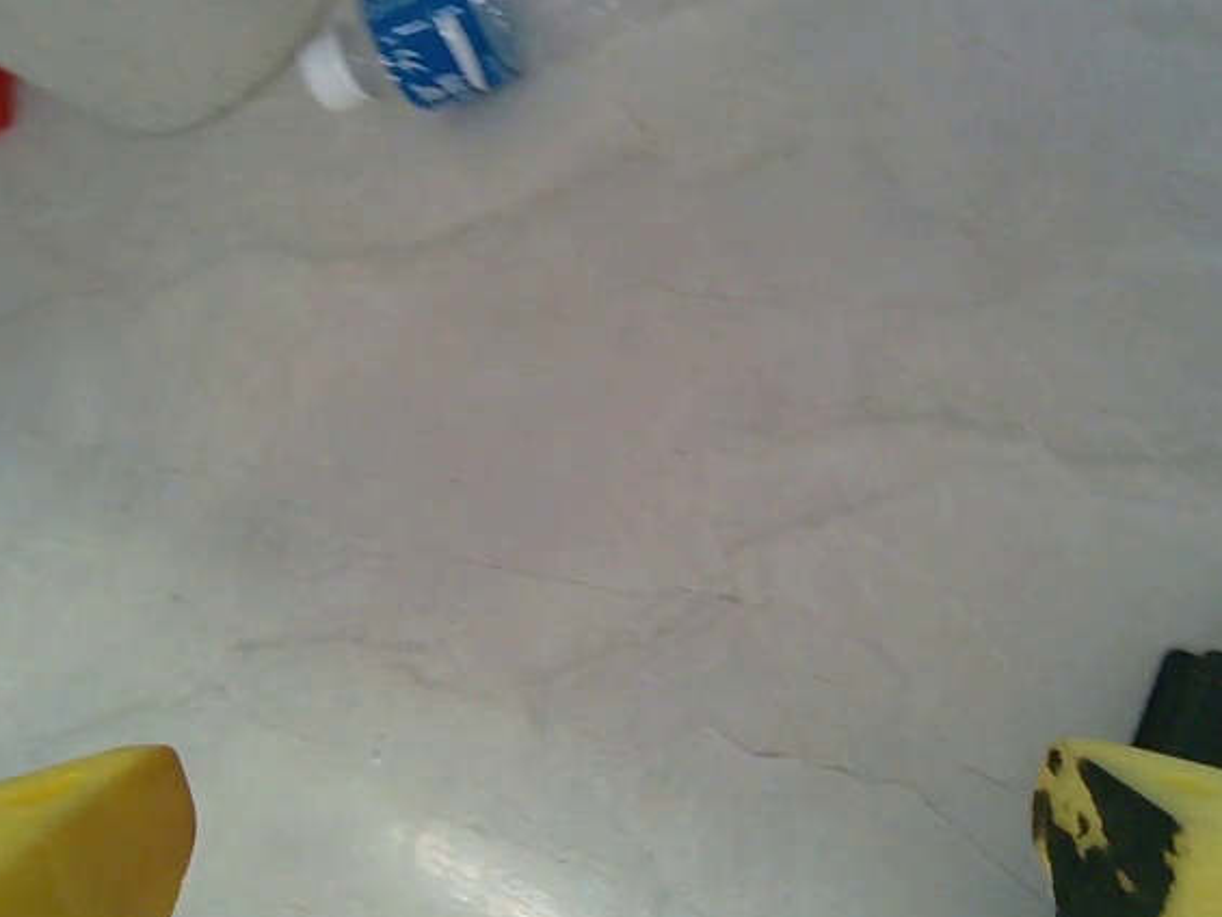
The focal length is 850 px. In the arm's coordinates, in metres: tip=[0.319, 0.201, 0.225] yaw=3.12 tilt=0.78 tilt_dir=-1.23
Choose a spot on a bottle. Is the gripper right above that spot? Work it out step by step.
Bottle: pixel (459, 20)
Where the gripper would land: (818, 719)
Offset right in the image ~ -0.112 m
Offset up in the image ~ 0.269 m
Image right, in the arm's axes = (cos(yaw), sin(yaw)) = (cos(3.12), sin(3.12)) = (-1.000, 0.022)
Image up, in the arm's axes = (-sin(yaw), cos(yaw)) = (-0.022, -1.000)
Move = offset right * image right + offset up * image up = -0.112 * (-1.000, 0.022) + 0.269 * (-0.022, -1.000) = (0.106, -0.271) m
Goal = tip + move = (0.319, 0.201) + (0.106, -0.271) = (0.425, -0.070) m
Distance to move = sqrt(0.106**2 + (-0.271)**2) = 0.291 m
Lined up (within 0.02 m)? 0.291 >= 0.02, so no
